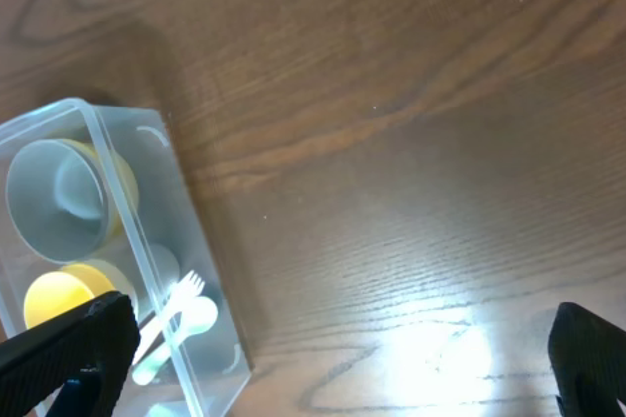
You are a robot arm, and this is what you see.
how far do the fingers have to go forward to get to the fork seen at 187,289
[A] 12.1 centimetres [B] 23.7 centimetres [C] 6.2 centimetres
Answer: B
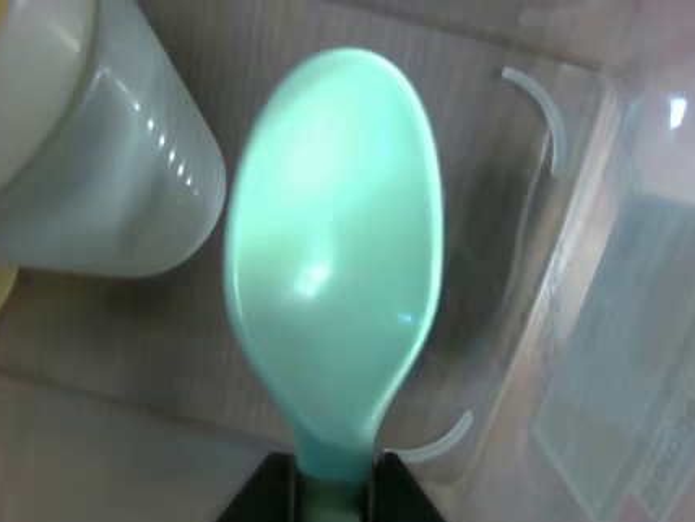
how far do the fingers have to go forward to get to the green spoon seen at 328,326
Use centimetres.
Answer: 1.7 centimetres
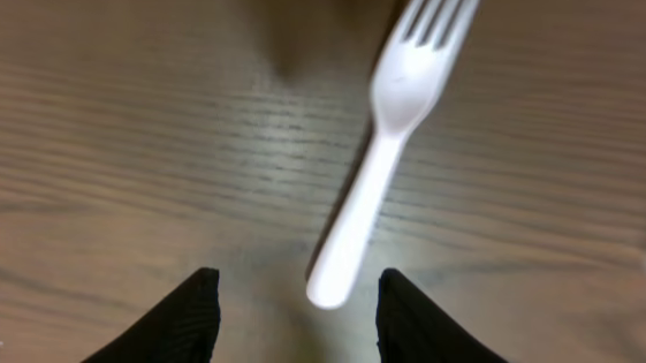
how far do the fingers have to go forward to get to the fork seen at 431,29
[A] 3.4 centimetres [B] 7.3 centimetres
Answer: B
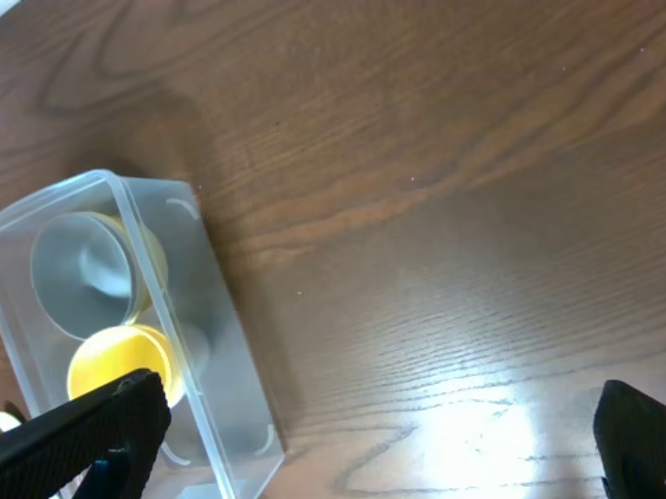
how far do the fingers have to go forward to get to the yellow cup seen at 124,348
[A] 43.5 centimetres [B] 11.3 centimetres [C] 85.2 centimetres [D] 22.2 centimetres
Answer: D
